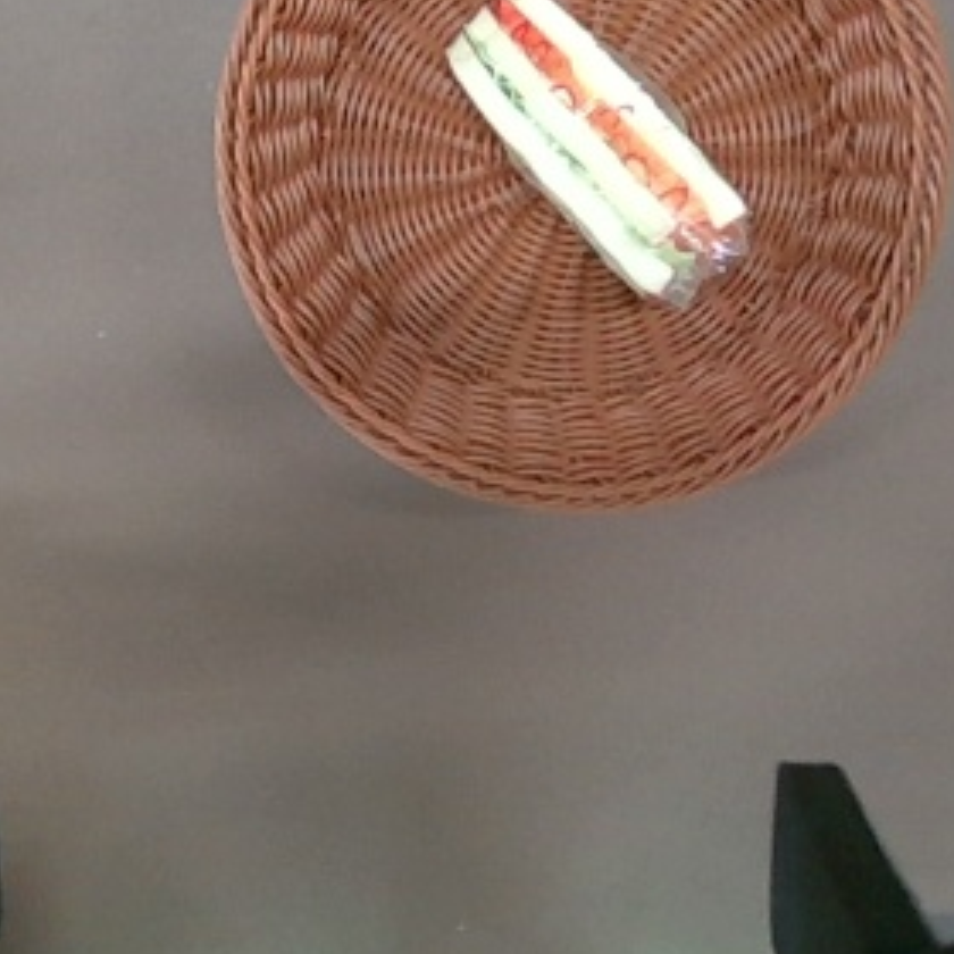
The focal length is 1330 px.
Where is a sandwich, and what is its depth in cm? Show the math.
Position in the image: (594, 137)
Opposite edges: (540, 190), (650, 93)
Size in the image = sqrt((650 - 540)^2 + (190 - 93)^2) = 147 px
Actual size ≈ 5.3 cm
Depth = focal length * actual size / size in the image = 1330 * 5.3 / 147 = 48.0 cm
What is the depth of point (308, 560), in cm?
63.2
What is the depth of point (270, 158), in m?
0.540
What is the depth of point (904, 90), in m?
0.516
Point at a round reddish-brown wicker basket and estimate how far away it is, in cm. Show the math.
Position in the image: (383, 342)
Opposite edges: (216, 139), (948, 139)
Size in the image = 948 - 216 = 732 px
Actual size ≈ 28.8 cm
Depth = focal length * actual size / size in the image = 1330 * 28.8 / 732 = 52.3 cm
